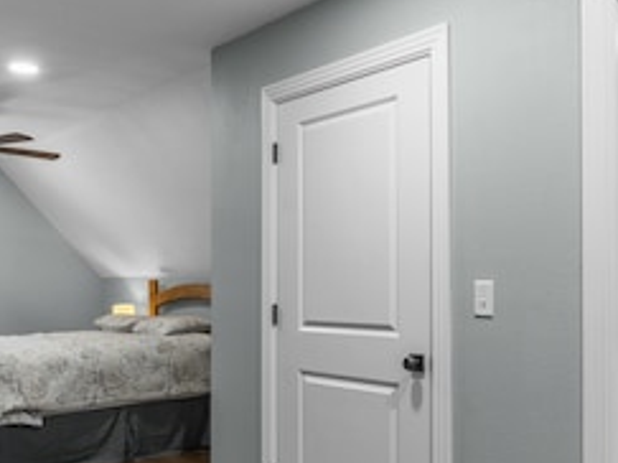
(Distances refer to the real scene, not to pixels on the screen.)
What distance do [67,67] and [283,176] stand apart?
1678mm

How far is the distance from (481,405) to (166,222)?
13.8 ft

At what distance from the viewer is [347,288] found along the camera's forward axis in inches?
122

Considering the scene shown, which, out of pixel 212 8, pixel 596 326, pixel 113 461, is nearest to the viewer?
pixel 596 326

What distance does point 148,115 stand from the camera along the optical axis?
517 cm

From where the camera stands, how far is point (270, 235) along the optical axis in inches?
137

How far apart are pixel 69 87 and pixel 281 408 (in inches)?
101

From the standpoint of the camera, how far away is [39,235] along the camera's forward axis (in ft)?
25.4

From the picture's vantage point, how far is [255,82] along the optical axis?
143 inches

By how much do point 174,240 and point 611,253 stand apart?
4710 mm

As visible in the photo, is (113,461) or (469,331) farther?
(113,461)

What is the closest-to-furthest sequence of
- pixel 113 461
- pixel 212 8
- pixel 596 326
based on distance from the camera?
pixel 596 326
pixel 212 8
pixel 113 461

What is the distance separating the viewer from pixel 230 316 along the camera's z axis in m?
3.74

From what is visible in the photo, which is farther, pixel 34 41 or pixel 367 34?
pixel 34 41

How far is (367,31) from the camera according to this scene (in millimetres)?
3064

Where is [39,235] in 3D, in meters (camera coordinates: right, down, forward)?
(-2.73, 0.05, 7.74)

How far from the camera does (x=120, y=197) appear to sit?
642 centimetres

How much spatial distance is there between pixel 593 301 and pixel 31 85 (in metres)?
3.67

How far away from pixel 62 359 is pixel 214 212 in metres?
1.78

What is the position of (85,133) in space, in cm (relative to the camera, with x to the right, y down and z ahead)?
(-171, -73, 588)

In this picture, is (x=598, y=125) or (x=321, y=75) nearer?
(x=598, y=125)

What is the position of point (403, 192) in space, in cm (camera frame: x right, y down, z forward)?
(34, -14, 289)

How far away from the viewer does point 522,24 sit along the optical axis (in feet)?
8.21
